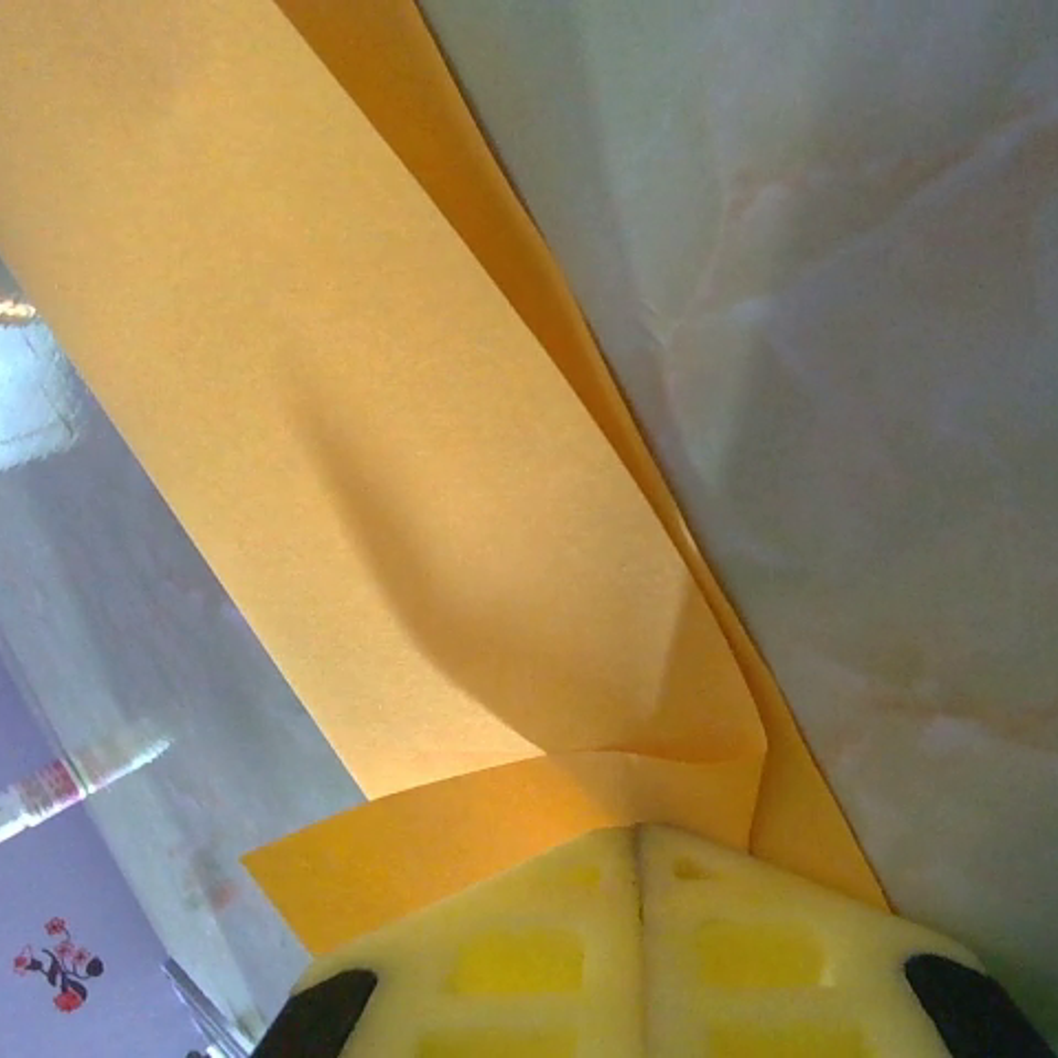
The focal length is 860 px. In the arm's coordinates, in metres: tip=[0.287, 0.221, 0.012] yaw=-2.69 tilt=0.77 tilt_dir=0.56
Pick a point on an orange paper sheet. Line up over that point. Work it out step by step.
Orange paper sheet: at (252, 208)
Spot straight below the gripper: (644, 862)
Error right in the picture ≈ -0.051 m
Error up in the picture ≈ 0.064 m
Picture right, in the arm's axes = (cos(yaw), sin(yaw)) = (cos(-2.69), sin(-2.69)) = (-0.900, -0.436)
Picture up, in the arm's axes = (-sin(yaw), cos(yaw)) = (0.436, -0.900)
Move = error right × picture right + error up × picture up = -0.051 × (-0.900, -0.436) + 0.064 × (0.436, -0.900) = (0.074, -0.035) m
Target = tip + move = (0.287, 0.221) + (0.074, -0.035) = (0.361, 0.186) m
Distance to move = √(0.074² + (-0.035)²) = 0.082 m
Lined up to begin with (within 0.02 m)? 0.082 ≥ 0.02, so no
